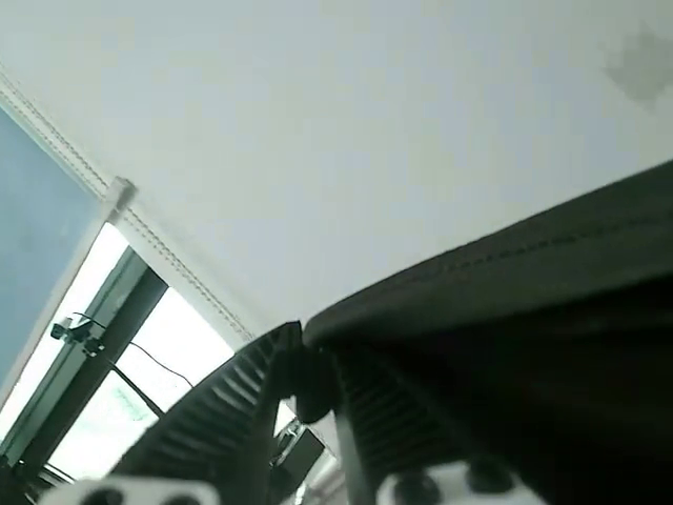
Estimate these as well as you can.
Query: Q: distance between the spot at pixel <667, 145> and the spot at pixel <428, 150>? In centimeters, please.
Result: 26.7cm
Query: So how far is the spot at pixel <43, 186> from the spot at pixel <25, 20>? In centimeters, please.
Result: 44.2cm
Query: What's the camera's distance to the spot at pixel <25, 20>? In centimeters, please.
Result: 66.7cm
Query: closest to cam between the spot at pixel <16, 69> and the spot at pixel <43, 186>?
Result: The spot at pixel <16, 69>
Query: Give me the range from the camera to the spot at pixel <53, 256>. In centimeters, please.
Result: 106.5cm
